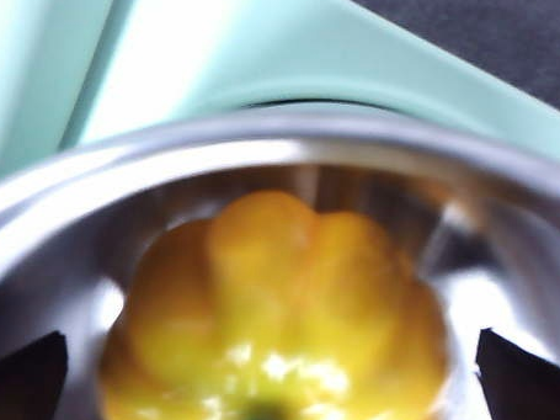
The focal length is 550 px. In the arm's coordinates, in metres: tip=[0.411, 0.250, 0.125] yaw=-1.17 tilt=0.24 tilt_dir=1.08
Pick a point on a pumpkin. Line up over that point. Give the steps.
Pumpkin: pixel (268, 413)
Where the gripper would land: (275, 348)
Offset right in the image ~ 0.001 m
Offset up in the image ~ -0.008 m
Image right, in the arm's axes = (cos(yaw), sin(yaw)) = (cos(-1.17), sin(-1.17)) = (0.390, -0.921)
Image up, in the arm's axes = (-sin(yaw), cos(yaw)) = (0.921, 0.390)
Move = offset right * image right + offset up * image up = 0.001 * (0.390, -0.921) + (-0.008) * (0.921, 0.390) = (-0.007, -0.004) m
Target = tip + move = (0.411, 0.250) + (-0.007, -0.004) = (0.404, 0.246) m
Distance to move = sqrt((-0.007)**2 + (-0.004)**2) = 0.008 m
Lined up before moving (within 0.02 m)? 0.008 < 0.02, so yes
